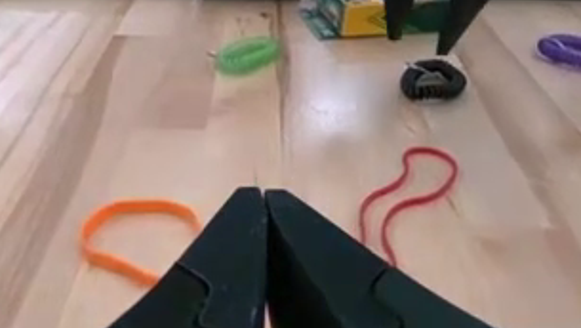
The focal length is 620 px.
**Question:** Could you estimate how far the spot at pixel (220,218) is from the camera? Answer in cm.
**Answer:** 9.3 cm

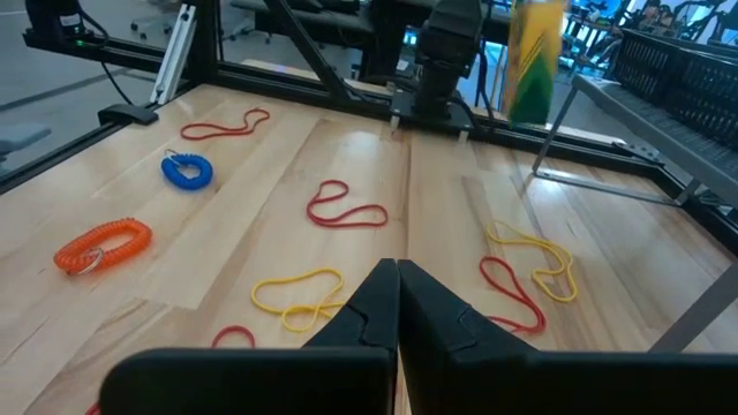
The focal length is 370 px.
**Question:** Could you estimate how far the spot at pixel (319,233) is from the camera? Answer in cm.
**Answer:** 33.1 cm

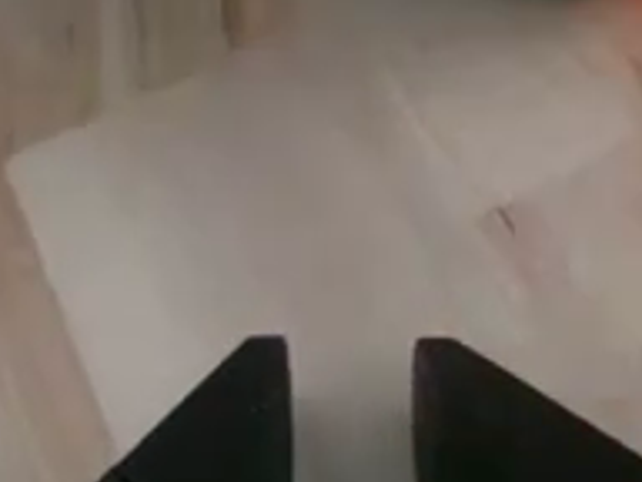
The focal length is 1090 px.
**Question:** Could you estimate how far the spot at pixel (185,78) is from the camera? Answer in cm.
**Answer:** 12.9 cm

